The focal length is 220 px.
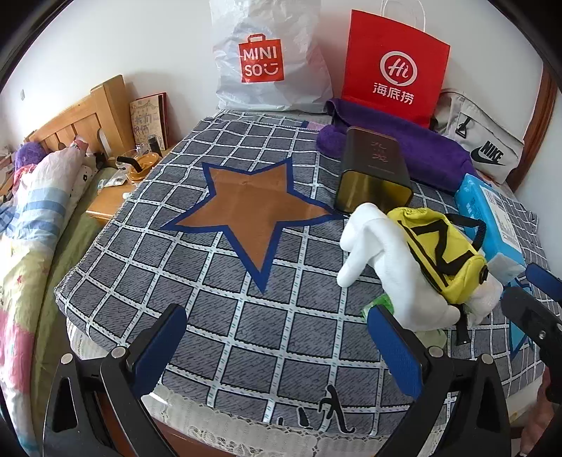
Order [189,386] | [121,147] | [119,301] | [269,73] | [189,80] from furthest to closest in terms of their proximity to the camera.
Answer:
1. [121,147]
2. [189,80]
3. [269,73]
4. [119,301]
5. [189,386]

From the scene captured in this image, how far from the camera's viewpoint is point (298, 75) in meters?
0.31

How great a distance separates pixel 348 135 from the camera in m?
0.24

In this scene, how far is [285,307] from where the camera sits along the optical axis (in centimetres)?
17.7

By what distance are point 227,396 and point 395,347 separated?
12.4 centimetres

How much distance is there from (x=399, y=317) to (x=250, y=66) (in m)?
0.45

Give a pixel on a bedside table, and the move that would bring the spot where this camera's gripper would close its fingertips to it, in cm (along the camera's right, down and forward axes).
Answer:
(115,200), offset (-48.4, -16.5, 37.2)

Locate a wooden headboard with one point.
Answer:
(83, 115)

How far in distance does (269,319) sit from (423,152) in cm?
44.4

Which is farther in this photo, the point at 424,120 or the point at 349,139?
the point at 424,120

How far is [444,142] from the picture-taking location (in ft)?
1.18

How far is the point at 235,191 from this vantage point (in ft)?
0.83

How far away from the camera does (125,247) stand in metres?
0.20

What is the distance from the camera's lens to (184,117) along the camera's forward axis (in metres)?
0.61

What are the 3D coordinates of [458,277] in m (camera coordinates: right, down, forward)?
(0.140, 0.026, 0.123)

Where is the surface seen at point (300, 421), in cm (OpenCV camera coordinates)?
(1.6, 13.1, 12.0)

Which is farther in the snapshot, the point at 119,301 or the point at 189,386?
the point at 119,301

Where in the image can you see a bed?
[42,218]

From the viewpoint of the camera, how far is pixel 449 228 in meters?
0.17

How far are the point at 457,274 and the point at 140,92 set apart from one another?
37.41 inches
